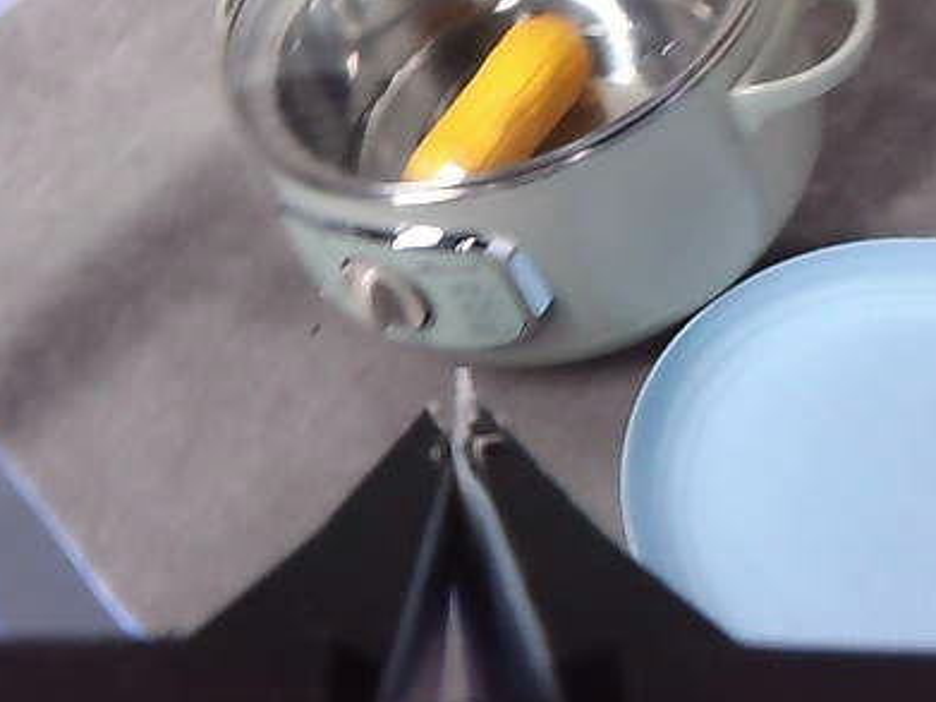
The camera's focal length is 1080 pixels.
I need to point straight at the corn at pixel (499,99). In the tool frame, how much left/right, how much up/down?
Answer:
You'd move 19 mm right and 46 mm down.
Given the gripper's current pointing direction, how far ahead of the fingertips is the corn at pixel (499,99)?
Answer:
341 mm or so.
